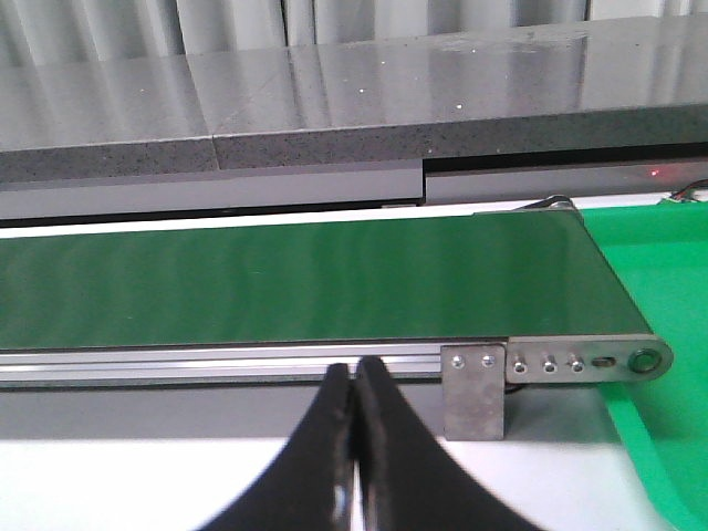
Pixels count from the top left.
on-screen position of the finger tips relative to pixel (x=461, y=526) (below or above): Above.
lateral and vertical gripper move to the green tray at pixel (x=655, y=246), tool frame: Right by 25.7 centimeters, down by 8.6 centimeters.
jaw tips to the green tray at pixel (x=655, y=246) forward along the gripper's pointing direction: 33.6 centimeters.
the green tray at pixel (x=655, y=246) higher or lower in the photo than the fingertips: Higher.
